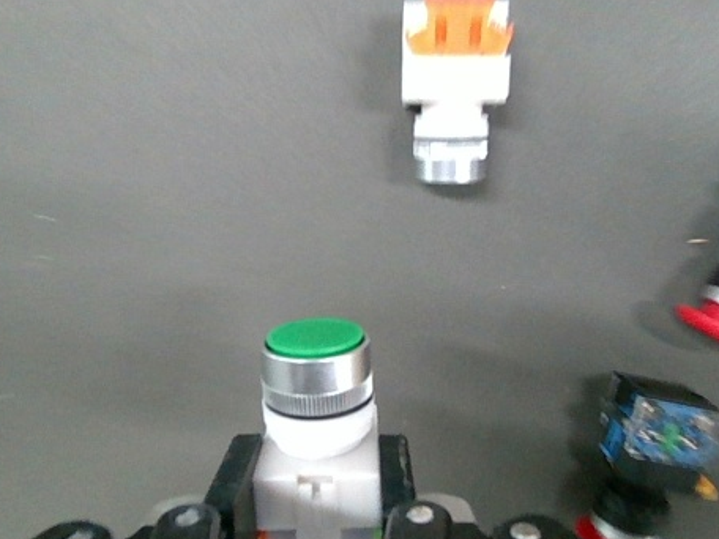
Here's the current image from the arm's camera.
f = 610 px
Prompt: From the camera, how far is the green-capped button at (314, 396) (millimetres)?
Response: 140 millimetres

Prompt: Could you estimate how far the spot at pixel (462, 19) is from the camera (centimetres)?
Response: 20.8 centimetres

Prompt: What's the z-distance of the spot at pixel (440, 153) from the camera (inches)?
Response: 8.7 inches

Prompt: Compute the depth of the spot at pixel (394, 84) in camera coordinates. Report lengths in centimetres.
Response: 24.0 centimetres

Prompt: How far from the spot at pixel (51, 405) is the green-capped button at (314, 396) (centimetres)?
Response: 19.0 centimetres

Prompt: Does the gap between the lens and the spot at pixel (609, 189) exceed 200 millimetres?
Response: yes

